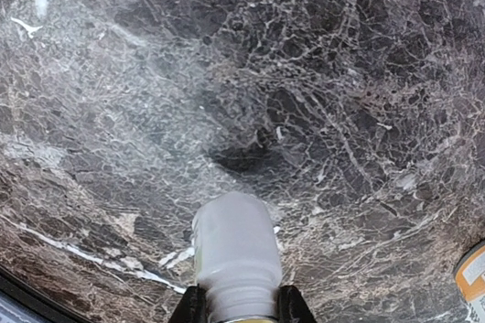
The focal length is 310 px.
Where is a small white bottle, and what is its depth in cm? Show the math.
Position in the image: (237, 263)
Edge pixels: (196, 272), (279, 260)
Span in the image = sqrt((279 - 196)^2 + (272 - 260)^2) = 84 px
True span ≈ 2.7 cm
Depth = focal length * true span / span in the image = 310 * 2.7 / 84 = 10.0 cm
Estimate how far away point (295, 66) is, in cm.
12.1
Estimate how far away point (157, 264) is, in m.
0.173
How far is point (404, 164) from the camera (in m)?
0.145
